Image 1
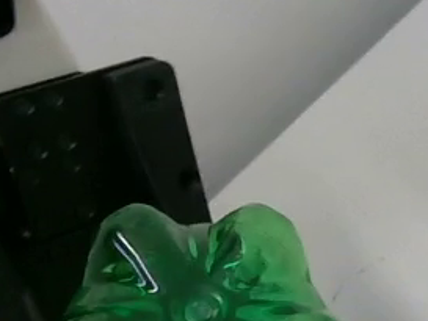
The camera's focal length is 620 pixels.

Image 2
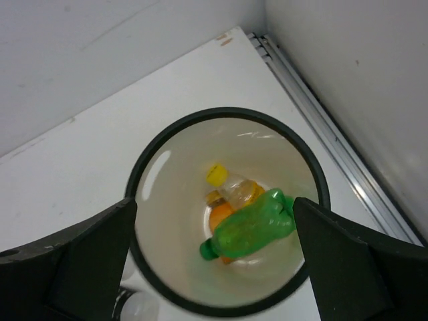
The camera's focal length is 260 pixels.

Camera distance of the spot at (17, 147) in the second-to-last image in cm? approximately 19.4 cm
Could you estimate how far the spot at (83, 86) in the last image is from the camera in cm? approximately 55.0 cm
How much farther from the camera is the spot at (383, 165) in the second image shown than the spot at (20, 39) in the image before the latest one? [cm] 23.0 cm
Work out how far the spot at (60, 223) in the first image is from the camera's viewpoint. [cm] approximately 19.8 cm
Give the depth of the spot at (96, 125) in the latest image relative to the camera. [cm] approximately 59.3 cm
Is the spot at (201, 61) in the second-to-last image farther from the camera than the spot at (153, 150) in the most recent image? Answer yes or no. yes
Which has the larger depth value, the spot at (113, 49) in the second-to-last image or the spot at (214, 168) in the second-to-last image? the spot at (214, 168) in the second-to-last image
